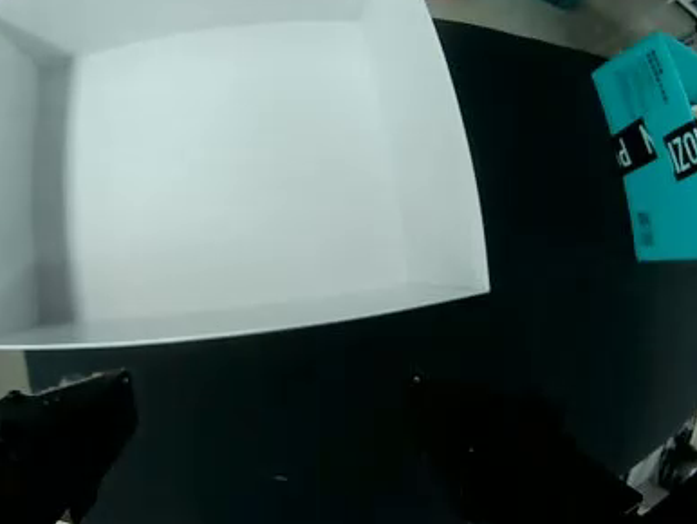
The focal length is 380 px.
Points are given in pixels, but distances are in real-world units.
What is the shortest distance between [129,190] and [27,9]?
216 millimetres

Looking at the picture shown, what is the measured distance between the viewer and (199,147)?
325mm

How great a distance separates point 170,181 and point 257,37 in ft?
0.583

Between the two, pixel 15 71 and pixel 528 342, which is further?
pixel 528 342

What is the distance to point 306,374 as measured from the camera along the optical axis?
34.4 centimetres

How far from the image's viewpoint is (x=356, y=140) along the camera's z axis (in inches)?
14.13

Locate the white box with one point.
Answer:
[224,317]

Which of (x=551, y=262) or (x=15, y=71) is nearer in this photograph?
(x=15, y=71)

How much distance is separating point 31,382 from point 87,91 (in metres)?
0.320

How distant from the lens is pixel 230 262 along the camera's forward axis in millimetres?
330

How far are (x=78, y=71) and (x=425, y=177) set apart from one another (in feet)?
1.219

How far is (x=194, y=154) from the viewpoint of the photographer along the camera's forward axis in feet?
1.061

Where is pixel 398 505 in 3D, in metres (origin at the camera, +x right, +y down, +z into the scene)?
(0.069, 0.270, 0.365)

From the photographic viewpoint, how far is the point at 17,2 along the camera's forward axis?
179 millimetres

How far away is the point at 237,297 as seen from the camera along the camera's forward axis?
33.1 centimetres

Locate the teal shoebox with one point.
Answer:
(674, 154)

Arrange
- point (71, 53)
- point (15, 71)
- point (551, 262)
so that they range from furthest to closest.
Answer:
point (551, 262) > point (71, 53) > point (15, 71)

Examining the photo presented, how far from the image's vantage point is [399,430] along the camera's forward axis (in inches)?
14.37

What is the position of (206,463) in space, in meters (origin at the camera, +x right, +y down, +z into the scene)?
(-0.130, 0.203, 0.322)
